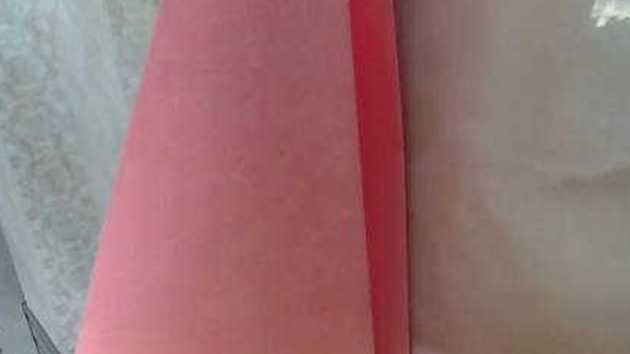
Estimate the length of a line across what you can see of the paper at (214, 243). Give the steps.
Actual size: about 4.5 cm
Edges: (101, 243), (404, 243)
Size in the image = 404 - 101 = 303 px
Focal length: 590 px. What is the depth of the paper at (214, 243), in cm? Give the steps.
Distance from the camera = focal length * actual size / size in the image = 590 * 4.5 / 303 = 8.8 cm
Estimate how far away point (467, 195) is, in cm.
8.2
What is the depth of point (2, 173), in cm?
44.0
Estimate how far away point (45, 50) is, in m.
0.235
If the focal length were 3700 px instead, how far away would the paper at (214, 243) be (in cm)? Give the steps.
Distance from the camera = focal length * actual size / size in the image = 3700 * 4.5 / 303 = 55.0 cm
